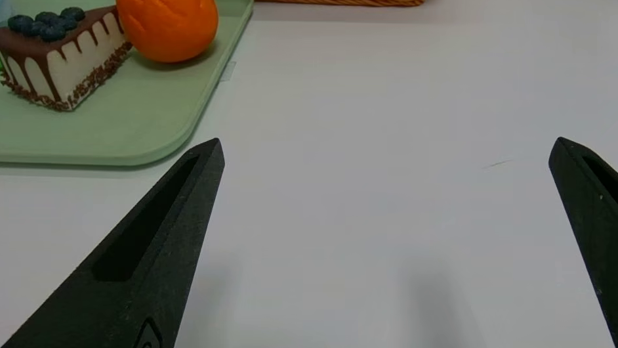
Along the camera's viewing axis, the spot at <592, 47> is 363 millimeters out.
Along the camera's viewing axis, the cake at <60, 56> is 299 millimeters out.
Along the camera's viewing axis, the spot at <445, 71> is 340 millimeters out.
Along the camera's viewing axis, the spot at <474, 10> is 428 millimeters out.
